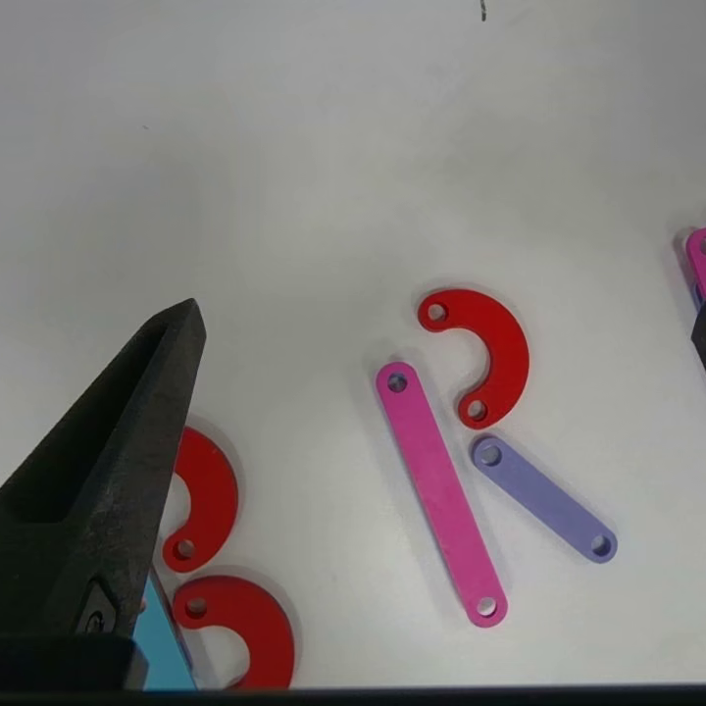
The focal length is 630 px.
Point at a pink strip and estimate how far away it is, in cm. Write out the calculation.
Location: (417, 434)
Edge pixels: (389, 363), (493, 625)
Span in the image = sqrt((493 - 389)**2 + (625 - 363)**2) = 282 px
Physical span ~ 13.2 cm
Depth = focal length * physical span / span in the image = 630 * 13.2 / 282 = 29.5 cm
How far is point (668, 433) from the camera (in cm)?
32.2
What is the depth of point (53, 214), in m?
0.29
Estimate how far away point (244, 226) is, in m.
0.30
